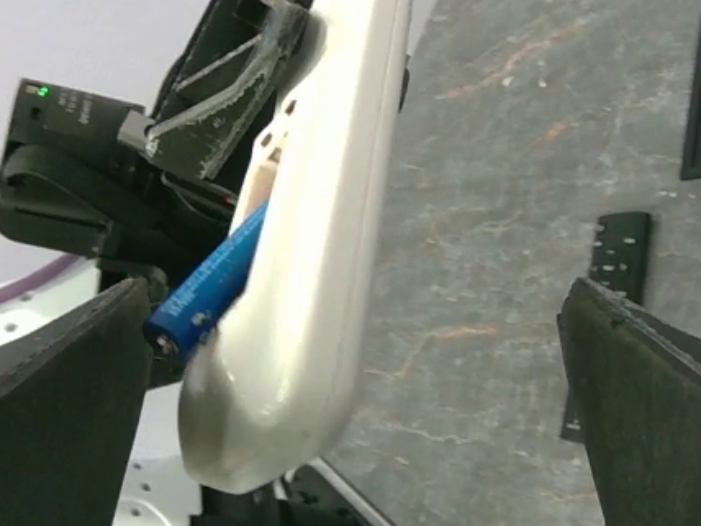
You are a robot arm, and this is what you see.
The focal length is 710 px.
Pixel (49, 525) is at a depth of 104 mm.
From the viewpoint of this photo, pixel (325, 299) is 121 mm away.
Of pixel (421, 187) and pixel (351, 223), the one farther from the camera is pixel (421, 187).
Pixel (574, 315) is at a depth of 139 mm.
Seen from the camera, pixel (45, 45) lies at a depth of 680 mm.
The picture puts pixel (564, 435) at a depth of 447 mm.
